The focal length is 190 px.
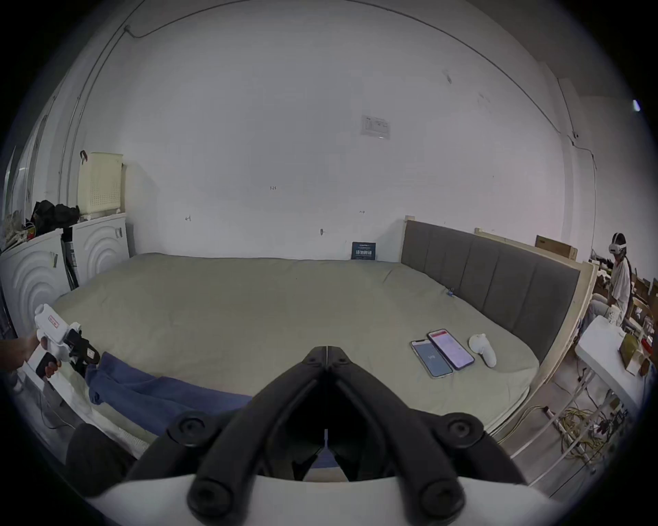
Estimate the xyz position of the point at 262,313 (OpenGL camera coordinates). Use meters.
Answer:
(-0.221, -0.163, -0.603)

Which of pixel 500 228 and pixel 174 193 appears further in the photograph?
pixel 500 228

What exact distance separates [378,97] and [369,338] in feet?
5.10

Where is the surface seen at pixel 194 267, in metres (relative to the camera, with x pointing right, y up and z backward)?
(-0.779, -0.024, -0.952)

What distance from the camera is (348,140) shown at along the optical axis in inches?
45.21

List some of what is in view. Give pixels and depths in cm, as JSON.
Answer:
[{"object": "white rounded controller", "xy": [483, 349], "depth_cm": 41.4}, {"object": "grey padded headboard", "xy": [498, 277], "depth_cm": 52.9}]

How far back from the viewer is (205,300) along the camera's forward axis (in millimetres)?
624

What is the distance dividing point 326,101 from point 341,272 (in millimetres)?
1169

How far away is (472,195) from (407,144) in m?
0.78

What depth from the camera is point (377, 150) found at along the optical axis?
1.19 m

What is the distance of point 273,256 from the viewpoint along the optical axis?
1.30 meters

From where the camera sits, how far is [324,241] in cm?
132.5

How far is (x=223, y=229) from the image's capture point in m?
1.20

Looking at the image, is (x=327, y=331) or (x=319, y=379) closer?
(x=319, y=379)

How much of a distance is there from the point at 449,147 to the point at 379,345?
5.396 ft

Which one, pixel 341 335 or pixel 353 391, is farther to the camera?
pixel 341 335

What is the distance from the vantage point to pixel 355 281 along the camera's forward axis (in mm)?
926

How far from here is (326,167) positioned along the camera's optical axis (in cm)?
118.6
